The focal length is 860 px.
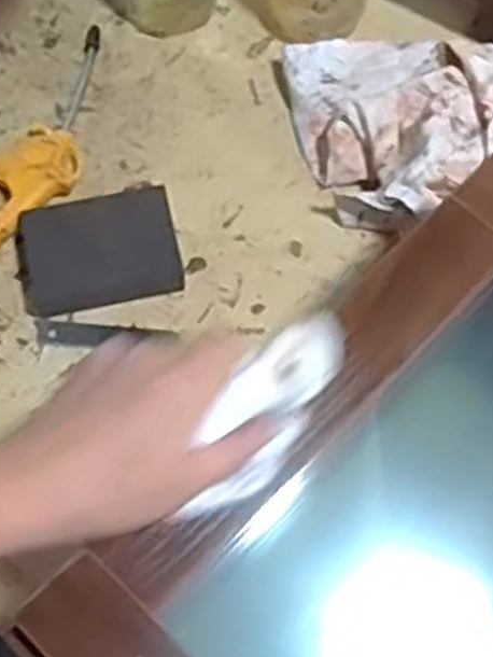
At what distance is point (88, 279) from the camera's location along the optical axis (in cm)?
57.5

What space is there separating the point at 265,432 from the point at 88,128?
33.4 centimetres

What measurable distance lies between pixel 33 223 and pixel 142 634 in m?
0.318

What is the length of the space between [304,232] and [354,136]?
7.3 cm

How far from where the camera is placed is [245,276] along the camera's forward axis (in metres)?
0.597

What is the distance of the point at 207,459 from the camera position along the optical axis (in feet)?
1.232

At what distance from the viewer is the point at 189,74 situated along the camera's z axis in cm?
66.0

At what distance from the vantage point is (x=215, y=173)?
2.053ft

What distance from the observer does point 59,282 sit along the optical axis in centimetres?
57.4

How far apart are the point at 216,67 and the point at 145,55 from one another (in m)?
0.054

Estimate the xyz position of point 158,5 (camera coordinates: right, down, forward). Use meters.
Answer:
(-0.066, -0.237, 0.658)

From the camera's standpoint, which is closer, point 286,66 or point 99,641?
point 99,641

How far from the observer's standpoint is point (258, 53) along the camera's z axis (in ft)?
2.192

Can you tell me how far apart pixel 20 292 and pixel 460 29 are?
0.392m

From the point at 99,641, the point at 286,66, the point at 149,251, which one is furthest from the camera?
the point at 286,66

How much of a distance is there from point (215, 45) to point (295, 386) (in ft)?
1.229

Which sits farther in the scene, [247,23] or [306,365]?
[247,23]

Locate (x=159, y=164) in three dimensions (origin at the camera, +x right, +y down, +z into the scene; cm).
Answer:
(-6.3, -11.7, 62.7)

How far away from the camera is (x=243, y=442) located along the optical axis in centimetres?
38.8

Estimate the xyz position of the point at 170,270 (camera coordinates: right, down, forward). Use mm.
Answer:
(-51, -38, 579)

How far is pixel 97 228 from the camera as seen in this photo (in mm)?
582

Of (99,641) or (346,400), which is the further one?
(346,400)

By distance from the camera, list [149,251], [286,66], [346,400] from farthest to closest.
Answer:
[286,66], [149,251], [346,400]
